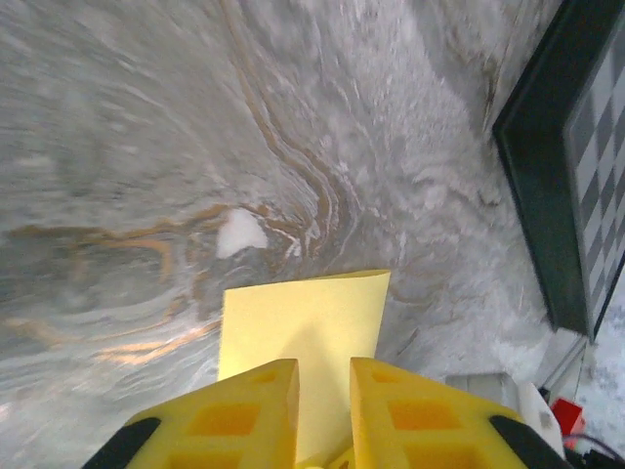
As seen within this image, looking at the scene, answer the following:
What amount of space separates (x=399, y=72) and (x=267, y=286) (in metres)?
0.120

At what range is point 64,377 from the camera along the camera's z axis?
0.112m

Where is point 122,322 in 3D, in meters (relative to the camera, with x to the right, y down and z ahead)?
(-0.061, 0.028, 0.120)

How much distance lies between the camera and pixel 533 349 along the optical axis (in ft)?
1.455

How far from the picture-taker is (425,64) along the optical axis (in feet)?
0.643

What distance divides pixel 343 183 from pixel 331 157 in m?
0.014

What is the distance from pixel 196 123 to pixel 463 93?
170 mm

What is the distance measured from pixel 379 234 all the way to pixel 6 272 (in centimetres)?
15.2

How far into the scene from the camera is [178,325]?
13.3 centimetres

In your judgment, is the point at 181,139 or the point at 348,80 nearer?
the point at 181,139

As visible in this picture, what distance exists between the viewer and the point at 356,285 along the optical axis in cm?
19.5

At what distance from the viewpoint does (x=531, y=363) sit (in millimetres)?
450

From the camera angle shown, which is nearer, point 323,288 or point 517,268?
point 323,288

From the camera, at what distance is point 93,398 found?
119mm

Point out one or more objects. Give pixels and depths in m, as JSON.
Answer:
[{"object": "checkered board", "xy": [596, 147], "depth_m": 0.294}, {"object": "grey tabletop", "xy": [145, 147], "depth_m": 0.114}]

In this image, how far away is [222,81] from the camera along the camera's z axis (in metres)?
0.126

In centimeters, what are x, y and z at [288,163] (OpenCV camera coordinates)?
(-1.1, -2.8, 15.1)

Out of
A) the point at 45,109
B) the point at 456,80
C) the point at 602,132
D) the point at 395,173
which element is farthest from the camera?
the point at 602,132
